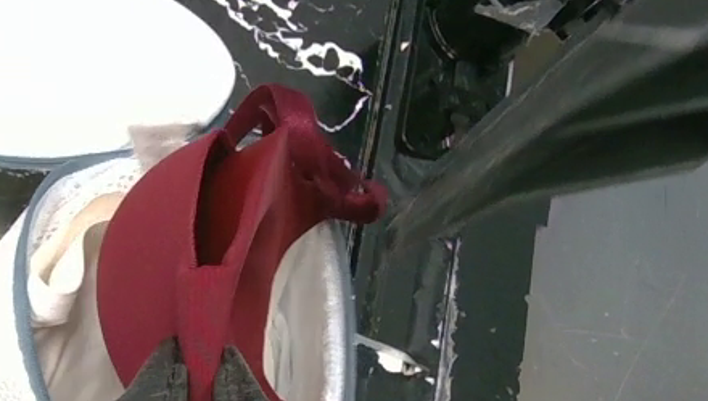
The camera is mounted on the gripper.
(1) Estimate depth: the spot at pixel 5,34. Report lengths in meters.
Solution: 0.319
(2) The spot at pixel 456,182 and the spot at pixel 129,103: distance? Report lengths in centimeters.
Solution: 23.3
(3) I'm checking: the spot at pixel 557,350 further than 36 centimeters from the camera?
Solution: Yes
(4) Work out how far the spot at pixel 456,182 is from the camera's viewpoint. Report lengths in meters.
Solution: 0.141
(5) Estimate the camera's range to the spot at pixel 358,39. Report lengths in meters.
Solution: 0.467
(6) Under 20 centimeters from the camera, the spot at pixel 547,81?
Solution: Yes
